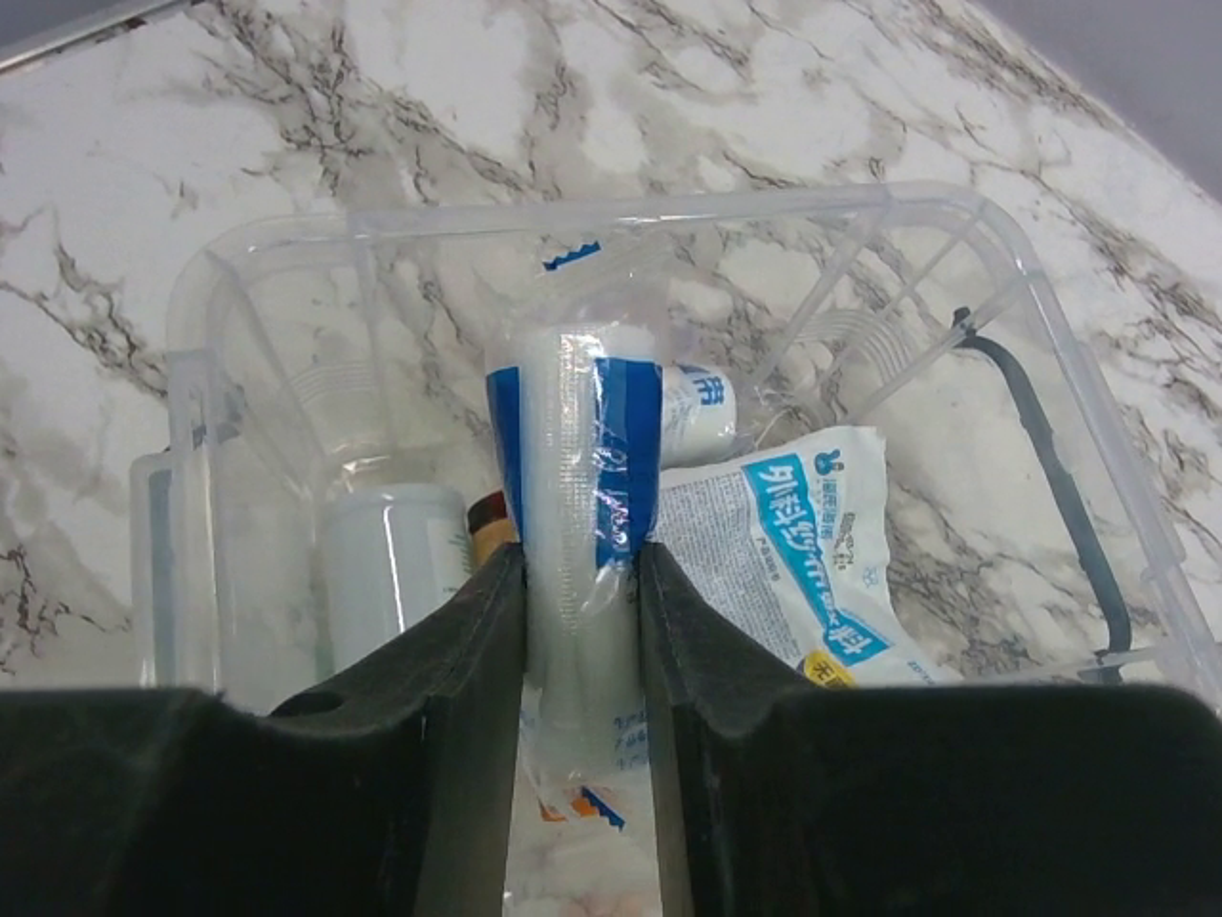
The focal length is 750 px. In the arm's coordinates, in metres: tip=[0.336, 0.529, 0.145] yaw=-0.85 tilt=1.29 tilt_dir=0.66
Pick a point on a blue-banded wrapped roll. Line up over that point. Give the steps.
Blue-banded wrapped roll: pixel (573, 430)
Spot straight below the gripper: (585, 561)
Offset right in the image ≈ -0.006 m
Offset up in the image ≈ 0.017 m
Image right, in the arm's axes = (cos(yaw), sin(yaw)) = (cos(-0.85), sin(-0.85)) = (0.660, -0.751)
Image up, in the arm's axes = (-sin(yaw), cos(yaw)) = (0.751, 0.660)
Move = offset right × image right + offset up × image up = -0.006 × (0.660, -0.751) + 0.017 × (0.751, 0.660) = (0.009, 0.016) m
Target = tip + move = (0.336, 0.529) + (0.009, 0.016) = (0.345, 0.545) m
Distance to move = √(0.009² + 0.016²) = 0.018 m
Lined up already (within 0.02 m)? 0.018 < 0.02, so yes
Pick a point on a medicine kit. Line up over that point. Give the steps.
Medicine kit: pixel (268, 258)
Spot straight below the gripper: (585, 561)
Offset right in the image ≈ -0.070 m
Offset up in the image ≈ 0.066 m
Image right, in the arm's axes = (cos(yaw), sin(yaw)) = (cos(-0.85), sin(-0.85)) = (0.660, -0.751)
Image up, in the arm's axes = (-sin(yaw), cos(yaw)) = (0.751, 0.660)
Move = offset right × image right + offset up × image up = -0.070 × (0.660, -0.751) + 0.066 × (0.751, 0.660) = (0.003, 0.096) m
Target = tip + move = (0.336, 0.529) + (0.003, 0.096) = (0.339, 0.625) m
Distance to move = √(0.003² + 0.096²) = 0.096 m
Lined up already (within 0.02 m)? 0.096 ≥ 0.02, so no
